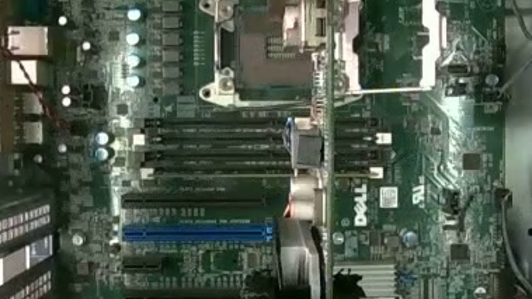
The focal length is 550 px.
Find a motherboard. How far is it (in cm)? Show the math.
Pixel: (177, 89)
Opposite edges: (20, 136), (502, 123)
Size in the image = √((502 - 20)² + (136 - 123)²) = 482 px
True size ≈ 30.0 cm
Depth = focal length × true size / size in the image = 550 × 30.0 / 482 = 34.2 cm
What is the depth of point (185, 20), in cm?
34.9
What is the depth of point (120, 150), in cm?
34.9
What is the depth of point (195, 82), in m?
0.349
